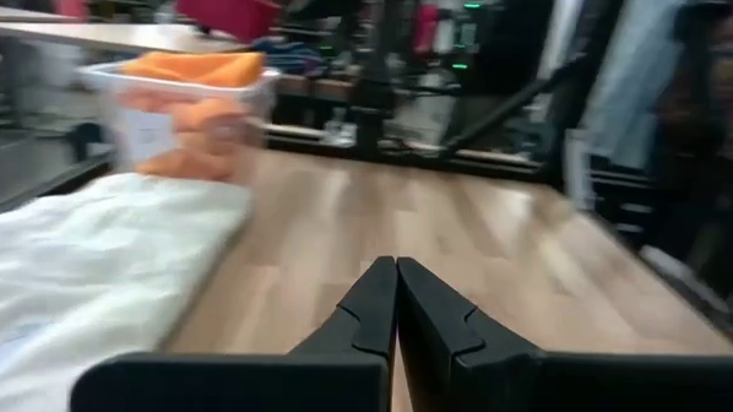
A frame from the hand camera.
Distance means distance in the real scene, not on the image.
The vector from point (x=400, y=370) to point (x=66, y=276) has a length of 10.1 inches.
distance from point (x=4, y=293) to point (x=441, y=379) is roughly 12.1 inches
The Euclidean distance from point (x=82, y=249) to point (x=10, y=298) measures 2.6 inches.
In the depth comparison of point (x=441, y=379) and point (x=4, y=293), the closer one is point (x=441, y=379).
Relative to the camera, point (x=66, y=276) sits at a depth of 11.2 inches.
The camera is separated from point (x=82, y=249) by 12.2 inches.
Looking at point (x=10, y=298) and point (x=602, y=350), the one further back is point (x=602, y=350).
